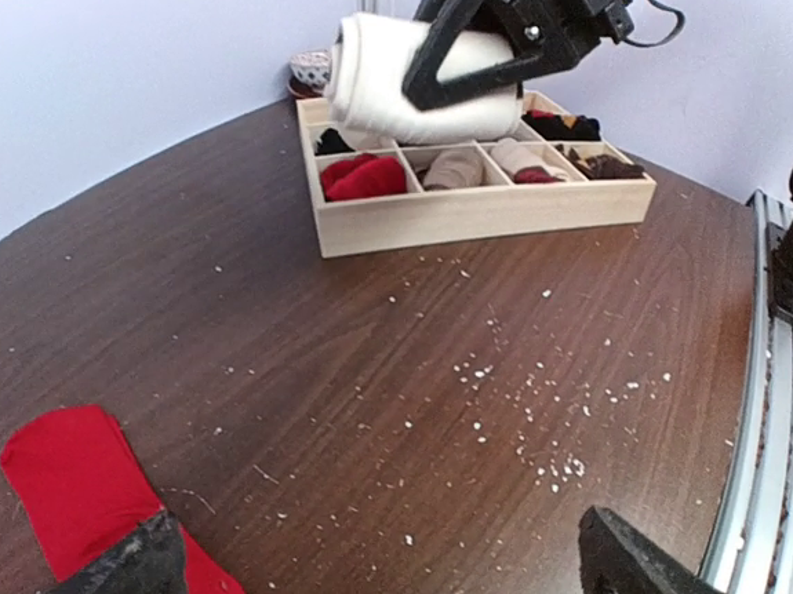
the cream sock located at (373, 55) left/right from fingers (cm; use signs: + is right) = -0.5
distance from fingertips to the red sock located at (379, 177) (cm) = 34.3
Wrist camera up/down from the gripper's centerline toward the cream sock located at (373, 55) = up
the cream sock located at (373, 55) approach depth from the fingertips (cm) = 13.1
